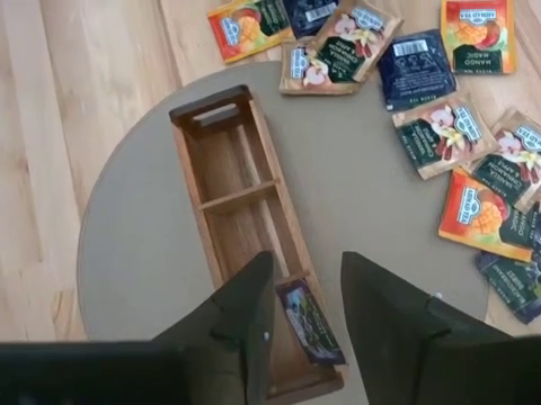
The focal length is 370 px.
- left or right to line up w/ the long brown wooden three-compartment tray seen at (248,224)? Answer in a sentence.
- To bring the tool in line with the long brown wooden three-compartment tray seen at (248,224), nudge it left.
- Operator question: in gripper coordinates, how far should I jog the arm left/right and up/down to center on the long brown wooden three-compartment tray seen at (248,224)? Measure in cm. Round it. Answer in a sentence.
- Aligning the claw with the long brown wooden three-compartment tray seen at (248,224) in gripper coordinates takes 4 centimetres left and 8 centimetres down.
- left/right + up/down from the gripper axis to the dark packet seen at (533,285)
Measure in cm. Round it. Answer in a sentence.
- Aligning the claw with the dark packet seen at (533,285) in gripper coordinates takes 20 centimetres right and 11 centimetres down.
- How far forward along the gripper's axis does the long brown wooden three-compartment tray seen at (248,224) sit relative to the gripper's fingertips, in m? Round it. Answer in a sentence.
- For the fingertips to be even with the long brown wooden three-compartment tray seen at (248,224), the arm must advance 0.21 metres.
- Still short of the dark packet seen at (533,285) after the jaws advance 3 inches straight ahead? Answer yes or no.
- Yes.
